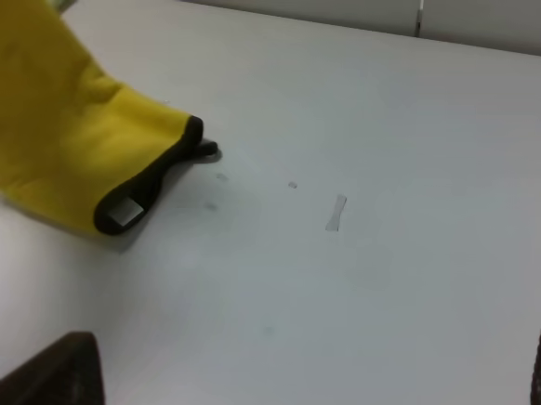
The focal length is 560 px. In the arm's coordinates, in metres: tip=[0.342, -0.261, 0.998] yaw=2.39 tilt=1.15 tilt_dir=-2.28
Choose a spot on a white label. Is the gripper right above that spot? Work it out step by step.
White label: at (123, 213)
Going straight down, the gripper lands: below the picture
Offset right in the picture: about -0.158 m
Offset up in the picture: about 0.270 m
Picture right, in the arm's axes = (cos(yaw), sin(yaw)) = (cos(2.39), sin(2.39)) = (-0.731, 0.683)
Picture up, in the arm's axes = (-sin(yaw), cos(yaw)) = (-0.683, -0.731)
Move = offset right * picture right + offset up * picture up = -0.158 * (-0.731, 0.683) + 0.270 * (-0.683, -0.731) = (-0.069, -0.305) m
Target = tip + move = (0.342, -0.261) + (-0.069, -0.305) = (0.273, -0.566) m
Length of the move = sqrt((-0.069)^2 + (-0.305)^2) = 0.313 m
Lined up (within 0.02 m)? 0.313 >= 0.02, so no
